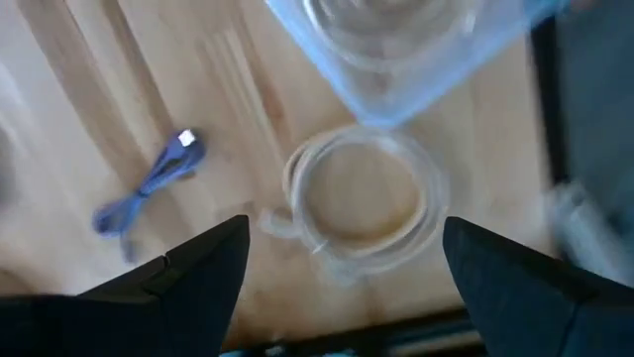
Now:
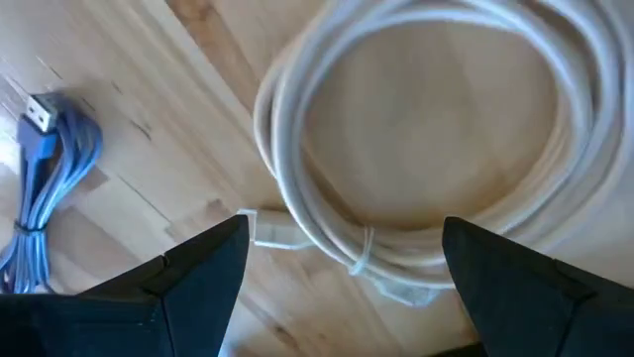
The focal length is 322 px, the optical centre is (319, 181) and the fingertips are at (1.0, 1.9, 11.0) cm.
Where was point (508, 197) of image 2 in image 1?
[397, 230]
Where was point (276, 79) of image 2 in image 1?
[304, 149]
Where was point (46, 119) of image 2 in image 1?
[189, 140]
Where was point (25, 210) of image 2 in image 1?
[145, 183]
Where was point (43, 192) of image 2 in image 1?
[162, 176]
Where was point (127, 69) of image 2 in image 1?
[234, 128]
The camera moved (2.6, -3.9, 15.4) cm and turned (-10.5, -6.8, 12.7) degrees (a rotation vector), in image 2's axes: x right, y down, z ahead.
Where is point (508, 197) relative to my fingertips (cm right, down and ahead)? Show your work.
Match in image 1: (397, 230)
Lens distortion: small
With the camera's turn undone = (397, 230) rotated by (10.5, 6.8, -12.7) degrees = (441, 149)
Shift in x = 441 - 508 = -67 px
Pixels from centre = 441 - 319 = 122 px
Depth = (focal length * move right - pixels from centre * move ahead) / shift = (322 * 2.6 - 122 * 15.4) / (-67) = (837.2 - 1878.8) / (-67) = -1041.6 / (-67) = 15.5 cm
Right of the camera = (x - centre x) * depth / focal length = (508 - 319) * 15.5 / 322 = 9.1 cm
Down from the camera = (y - centre y) * depth / focal length = (197 - 181) * 15.5 / 322 = 0.8 cm
Offset = (right, down, depth) - fingertips = (9.1, 0.8, 15.5) - (1.0, 1.9, 11.0) = (8.1, -1.1, 4.5) cm
Between the fingers? no
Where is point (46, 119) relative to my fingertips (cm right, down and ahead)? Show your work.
Match in image 1: (189, 140)
Lens distortion: small
With the camera's turn undone = (189, 140) rotated by (10.5, 6.8, -12.7) degrees = (216, 107)
Shift in x = 216 - 46 = 170 px
Pixels from centre = 216 - 319 = -103 px
Depth = (focal length * move right - pixels from centre * move ahead) / shift = (322 * 2.6 - (-103) * 15.4) / 170 = (837.2 - (-1586.2)) / 170 = 2423.4 / 170 = 14.3 cm
Right of the camera: about -12.3 cm
Down from the camera: about -2.8 cm
Offset = (right, down, depth) - fingertips = (-12.3, -2.8, 14.3) - (1.0, 1.9, 11.0) = (-13.3, -4.7, 3.3) cm
Between the fingers? no
